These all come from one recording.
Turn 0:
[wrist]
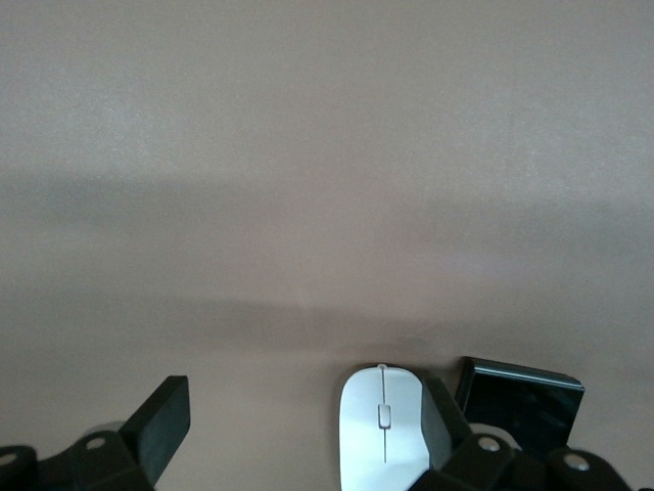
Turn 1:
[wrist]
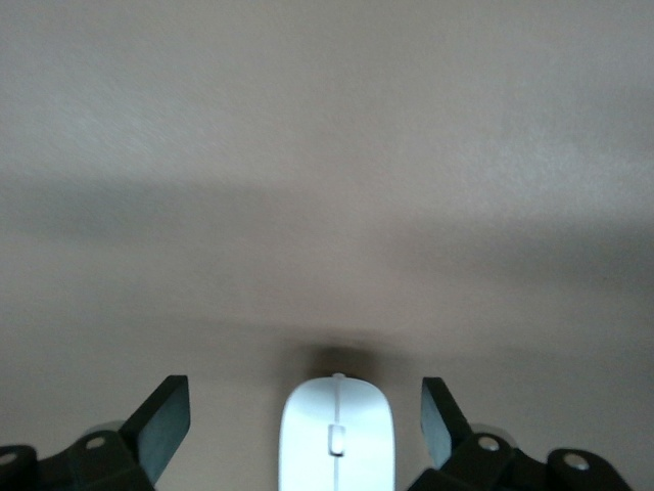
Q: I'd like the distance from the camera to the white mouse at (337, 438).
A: Approx. 19.0 cm
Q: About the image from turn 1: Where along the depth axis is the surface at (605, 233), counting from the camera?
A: Approx. 18.6 cm
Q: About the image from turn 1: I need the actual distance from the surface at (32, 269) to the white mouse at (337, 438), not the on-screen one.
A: Approx. 18.4 cm
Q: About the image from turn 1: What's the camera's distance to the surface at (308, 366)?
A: Approx. 20.8 cm
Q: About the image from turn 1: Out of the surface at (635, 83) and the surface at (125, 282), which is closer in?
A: The surface at (635, 83)
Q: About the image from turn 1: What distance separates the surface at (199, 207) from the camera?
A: Approx. 19.9 cm
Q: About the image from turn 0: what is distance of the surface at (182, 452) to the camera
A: Approx. 27.9 cm
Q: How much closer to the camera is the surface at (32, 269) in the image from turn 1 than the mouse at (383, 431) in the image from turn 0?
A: 3.2 cm
